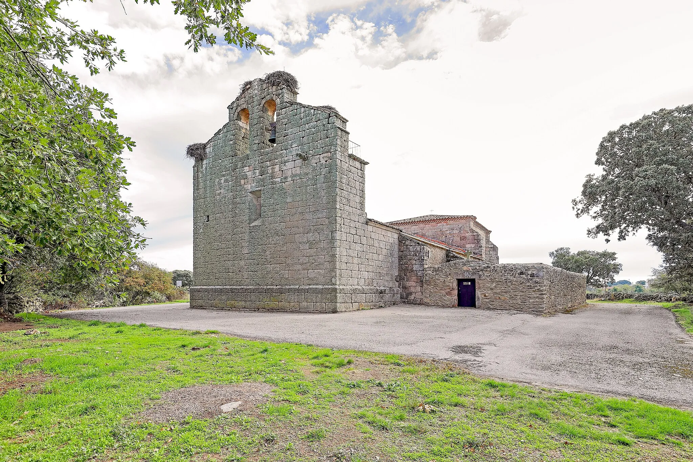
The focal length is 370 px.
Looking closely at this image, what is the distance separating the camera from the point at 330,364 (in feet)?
16.4

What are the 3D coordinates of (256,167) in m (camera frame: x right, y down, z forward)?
(-3.98, -2.79, 16.11)

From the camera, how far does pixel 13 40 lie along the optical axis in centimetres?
397

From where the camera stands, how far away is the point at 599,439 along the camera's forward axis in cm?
283

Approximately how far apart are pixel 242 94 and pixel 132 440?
55.1 ft

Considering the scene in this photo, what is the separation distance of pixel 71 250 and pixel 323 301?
31.2 feet

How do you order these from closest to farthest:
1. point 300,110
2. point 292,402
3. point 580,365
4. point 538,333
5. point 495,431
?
1. point 495,431
2. point 292,402
3. point 580,365
4. point 538,333
5. point 300,110

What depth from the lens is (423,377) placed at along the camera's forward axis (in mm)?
4406

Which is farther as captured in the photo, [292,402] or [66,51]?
[66,51]

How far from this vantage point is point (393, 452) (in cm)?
266

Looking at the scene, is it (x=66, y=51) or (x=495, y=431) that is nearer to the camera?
(x=495, y=431)

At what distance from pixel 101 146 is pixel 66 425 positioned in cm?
290

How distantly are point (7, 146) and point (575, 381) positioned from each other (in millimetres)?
6475

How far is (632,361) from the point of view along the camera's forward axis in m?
5.48

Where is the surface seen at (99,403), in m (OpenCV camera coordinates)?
(-2.35, 1.64, 3.48)

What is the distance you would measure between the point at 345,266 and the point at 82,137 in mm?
10284

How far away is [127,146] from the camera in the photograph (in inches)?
201

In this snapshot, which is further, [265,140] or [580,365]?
[265,140]

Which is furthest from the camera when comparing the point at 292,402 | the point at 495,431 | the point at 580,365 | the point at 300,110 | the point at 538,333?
the point at 300,110

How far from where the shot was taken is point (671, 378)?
15.0ft

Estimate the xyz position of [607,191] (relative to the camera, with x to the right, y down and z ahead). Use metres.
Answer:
(12.87, -1.93, 18.00)

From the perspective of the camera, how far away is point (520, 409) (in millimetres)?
3420

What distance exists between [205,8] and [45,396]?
4825 millimetres
